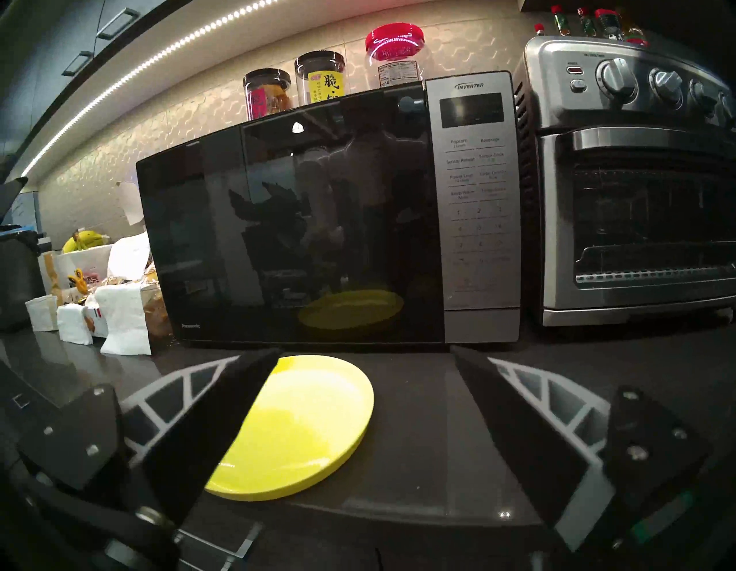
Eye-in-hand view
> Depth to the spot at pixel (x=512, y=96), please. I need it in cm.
24.7 centimeters
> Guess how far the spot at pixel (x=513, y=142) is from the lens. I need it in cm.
25.8 centimeters
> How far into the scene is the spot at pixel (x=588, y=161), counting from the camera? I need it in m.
0.246 meters
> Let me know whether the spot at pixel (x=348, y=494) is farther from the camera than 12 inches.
no
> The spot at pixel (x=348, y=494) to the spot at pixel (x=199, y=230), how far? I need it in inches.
14.0 inches
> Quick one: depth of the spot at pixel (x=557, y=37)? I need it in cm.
22.8 centimeters
